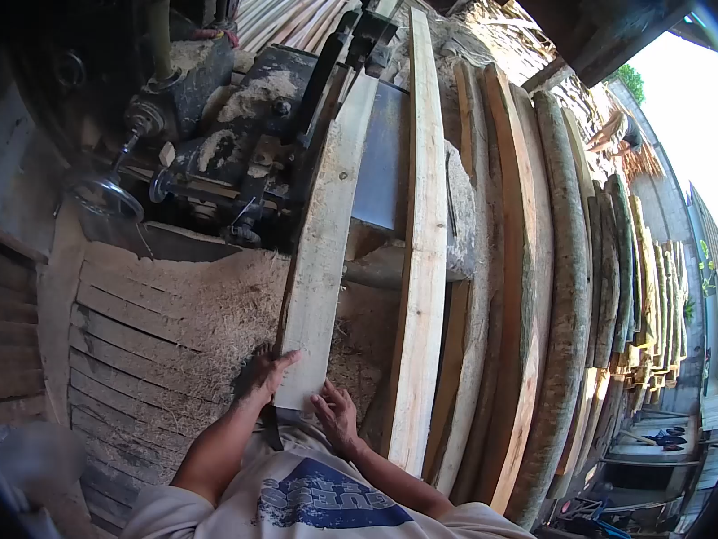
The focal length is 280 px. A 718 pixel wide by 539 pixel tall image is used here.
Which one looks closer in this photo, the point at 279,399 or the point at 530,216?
the point at 279,399

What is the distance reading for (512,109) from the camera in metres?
1.331

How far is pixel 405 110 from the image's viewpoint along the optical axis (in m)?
0.928

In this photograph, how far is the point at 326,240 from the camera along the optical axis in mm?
646

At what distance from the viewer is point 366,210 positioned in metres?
0.768

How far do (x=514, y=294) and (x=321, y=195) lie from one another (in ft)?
2.847

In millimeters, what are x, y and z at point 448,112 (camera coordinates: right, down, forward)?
(665, -1172, 1742)

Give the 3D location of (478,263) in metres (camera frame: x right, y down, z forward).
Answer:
(0.500, -0.023, 1.086)

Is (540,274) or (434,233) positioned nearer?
(434,233)

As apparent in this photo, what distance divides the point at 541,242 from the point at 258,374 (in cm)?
139.1

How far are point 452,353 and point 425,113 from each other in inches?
36.51

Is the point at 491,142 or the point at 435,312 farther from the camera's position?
the point at 491,142

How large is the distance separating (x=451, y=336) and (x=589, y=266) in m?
1.011

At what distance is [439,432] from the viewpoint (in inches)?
34.30

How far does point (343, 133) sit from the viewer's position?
733 millimetres

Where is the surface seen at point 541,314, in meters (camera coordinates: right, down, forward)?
(0.873, 0.216, 1.101)

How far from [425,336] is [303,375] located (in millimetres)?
334

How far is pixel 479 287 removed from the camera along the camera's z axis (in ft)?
3.474

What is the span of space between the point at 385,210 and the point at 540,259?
3.082 feet

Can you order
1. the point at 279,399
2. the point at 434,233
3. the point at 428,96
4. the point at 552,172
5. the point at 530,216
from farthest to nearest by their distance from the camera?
the point at 552,172
the point at 530,216
the point at 428,96
the point at 434,233
the point at 279,399

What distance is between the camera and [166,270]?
1102mm

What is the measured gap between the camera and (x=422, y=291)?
2.381ft

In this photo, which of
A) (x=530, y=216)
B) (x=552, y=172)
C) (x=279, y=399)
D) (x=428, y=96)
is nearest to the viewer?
(x=279, y=399)
